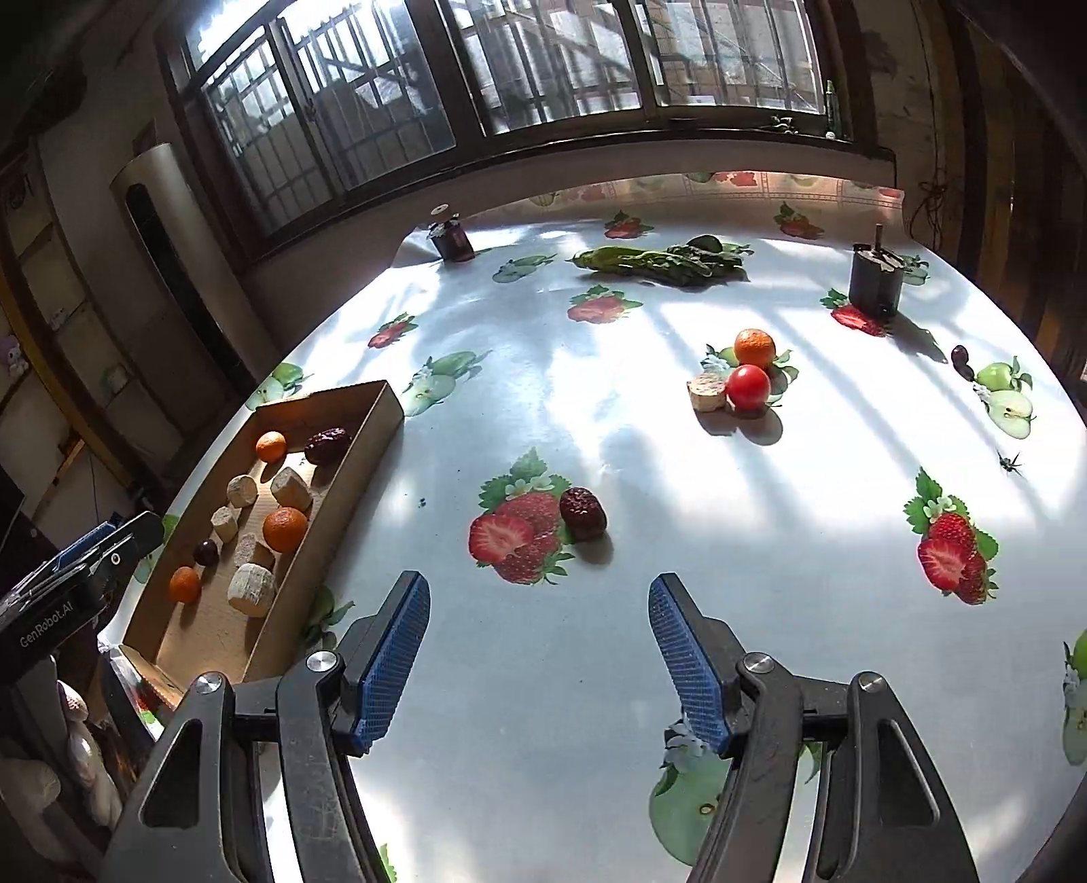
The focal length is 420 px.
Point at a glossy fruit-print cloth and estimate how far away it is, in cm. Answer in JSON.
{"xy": [611, 645], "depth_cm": 18.0}
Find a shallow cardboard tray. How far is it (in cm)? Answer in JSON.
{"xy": [353, 462], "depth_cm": 28.0}
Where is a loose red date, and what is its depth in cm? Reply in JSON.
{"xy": [582, 513], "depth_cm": 21.5}
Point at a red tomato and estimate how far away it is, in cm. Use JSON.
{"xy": [746, 387], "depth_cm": 23.9}
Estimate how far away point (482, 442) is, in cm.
29.8
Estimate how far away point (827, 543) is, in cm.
17.9
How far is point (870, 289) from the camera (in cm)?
27.4
